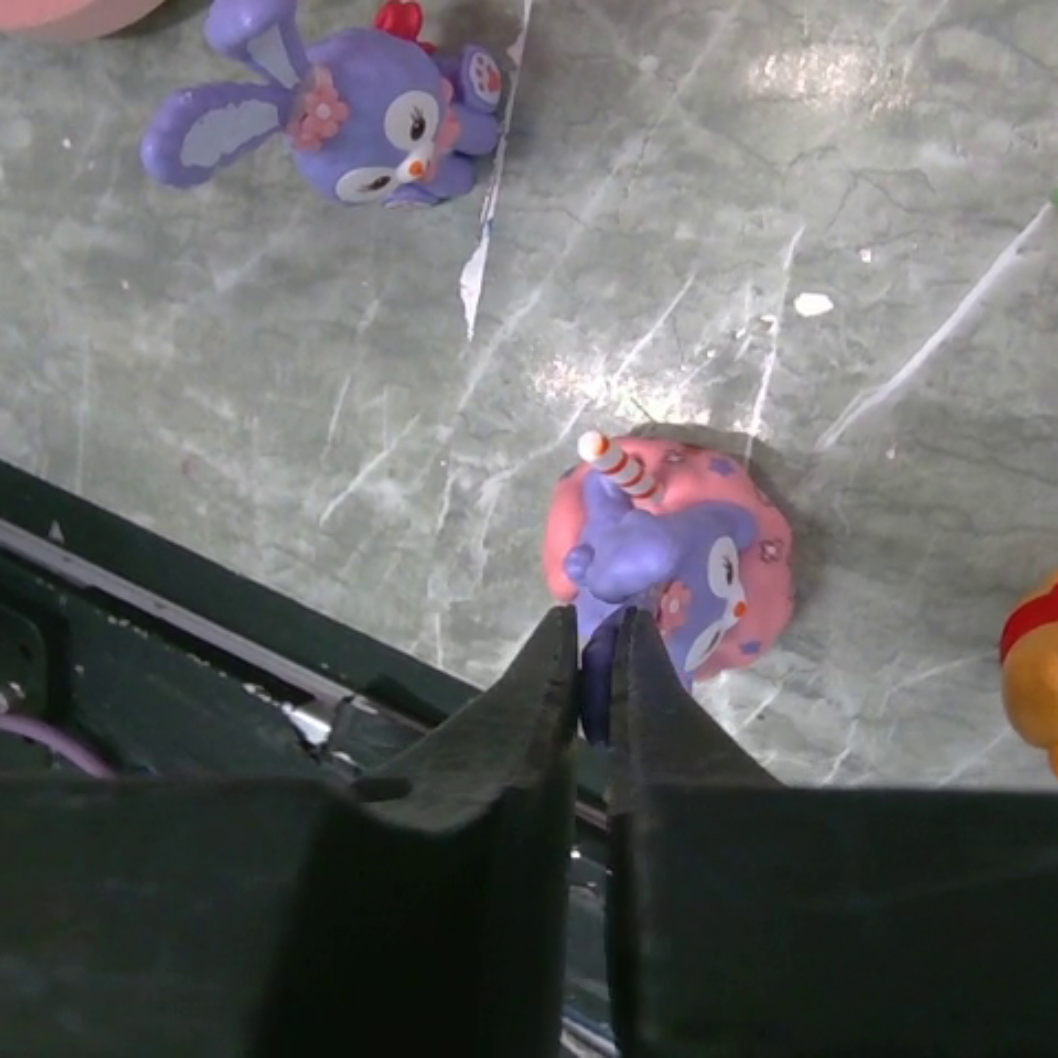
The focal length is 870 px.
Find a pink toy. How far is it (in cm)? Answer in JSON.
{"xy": [662, 527], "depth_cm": 17.2}
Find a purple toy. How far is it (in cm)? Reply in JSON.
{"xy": [386, 122], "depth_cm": 17.3}
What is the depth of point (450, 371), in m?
0.234
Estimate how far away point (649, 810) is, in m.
0.033
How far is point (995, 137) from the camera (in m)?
0.172
